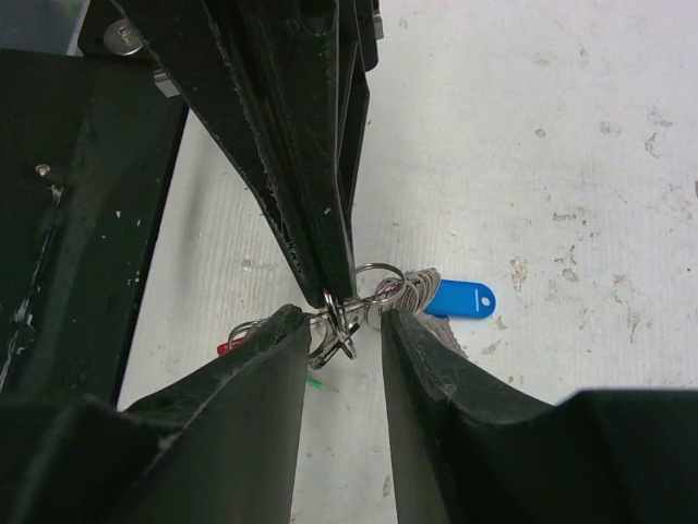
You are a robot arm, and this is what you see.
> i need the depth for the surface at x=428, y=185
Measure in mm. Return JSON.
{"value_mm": 308}
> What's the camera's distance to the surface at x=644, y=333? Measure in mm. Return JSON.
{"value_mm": 284}
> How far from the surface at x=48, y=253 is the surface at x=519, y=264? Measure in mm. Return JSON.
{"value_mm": 291}
